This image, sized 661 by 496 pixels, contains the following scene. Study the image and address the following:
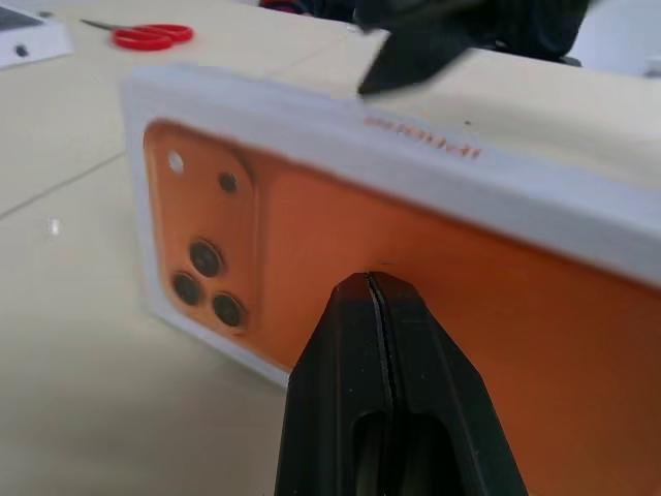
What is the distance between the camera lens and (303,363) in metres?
0.068

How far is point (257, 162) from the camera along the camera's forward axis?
0.349 ft

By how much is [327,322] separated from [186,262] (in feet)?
0.268

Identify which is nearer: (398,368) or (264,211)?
(398,368)

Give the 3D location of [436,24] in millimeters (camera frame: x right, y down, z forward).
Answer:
(34, -73, 131)

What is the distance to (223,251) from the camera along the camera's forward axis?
0.127 meters

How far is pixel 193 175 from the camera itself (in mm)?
119

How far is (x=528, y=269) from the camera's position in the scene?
8.4cm

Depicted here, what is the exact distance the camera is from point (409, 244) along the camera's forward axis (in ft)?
0.311

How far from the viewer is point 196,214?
0.125 metres

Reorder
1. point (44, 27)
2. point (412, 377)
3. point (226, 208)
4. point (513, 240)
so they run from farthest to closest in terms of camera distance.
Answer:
point (44, 27), point (226, 208), point (513, 240), point (412, 377)

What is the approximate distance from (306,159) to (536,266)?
0.057 meters

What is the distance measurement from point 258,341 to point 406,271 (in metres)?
0.063

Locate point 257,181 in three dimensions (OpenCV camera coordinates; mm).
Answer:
(-19, -18, 109)

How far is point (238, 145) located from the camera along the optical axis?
0.352ft

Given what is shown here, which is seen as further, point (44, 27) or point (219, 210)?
point (44, 27)

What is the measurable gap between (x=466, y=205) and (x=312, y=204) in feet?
0.123

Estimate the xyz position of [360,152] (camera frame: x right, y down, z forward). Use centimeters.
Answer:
(0.7, -2.2, 9.2)

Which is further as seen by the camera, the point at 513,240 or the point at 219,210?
the point at 219,210

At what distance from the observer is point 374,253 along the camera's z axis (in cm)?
10.0

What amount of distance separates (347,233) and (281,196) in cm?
2.0

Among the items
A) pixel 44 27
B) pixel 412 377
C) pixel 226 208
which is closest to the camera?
pixel 412 377
